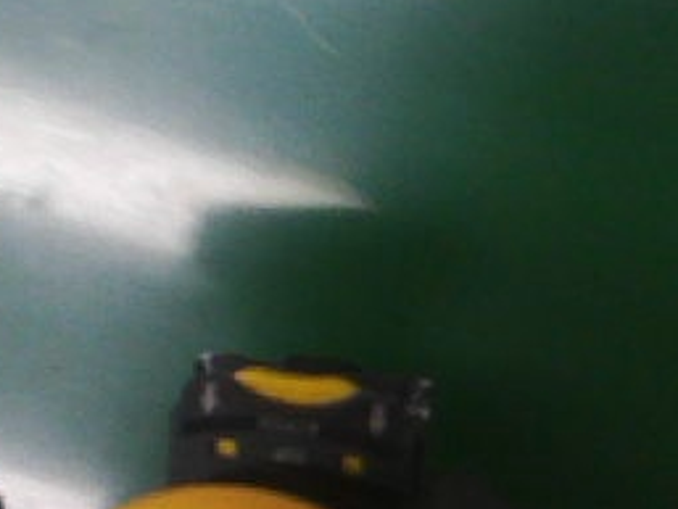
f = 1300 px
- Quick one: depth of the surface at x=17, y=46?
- 0.252 m, roughly.
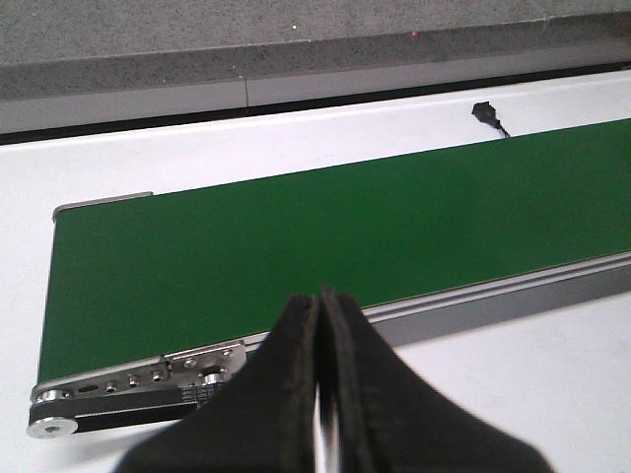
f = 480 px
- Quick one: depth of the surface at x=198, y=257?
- 0.369 m, roughly.
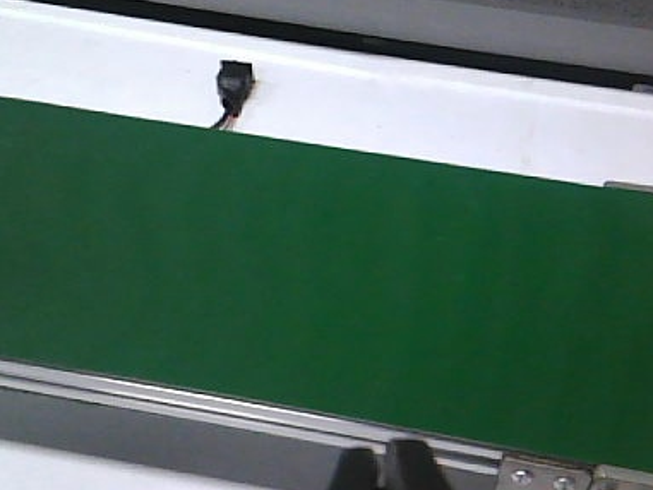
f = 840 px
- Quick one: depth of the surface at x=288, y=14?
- 0.593 m, roughly.
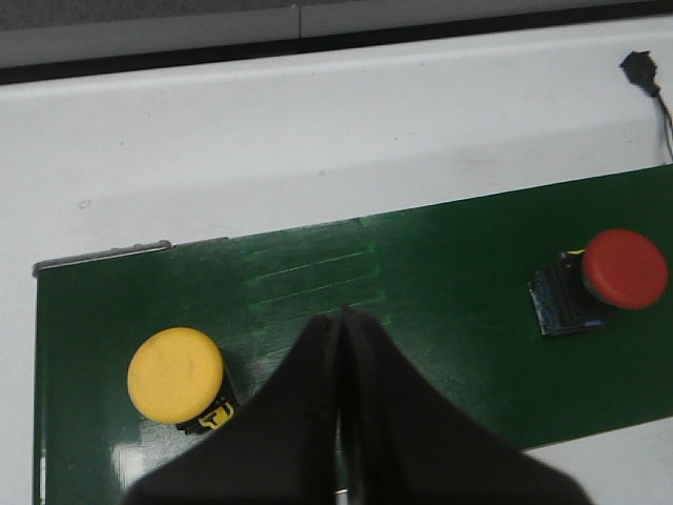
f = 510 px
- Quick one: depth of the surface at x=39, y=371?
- 0.278 m, roughly.
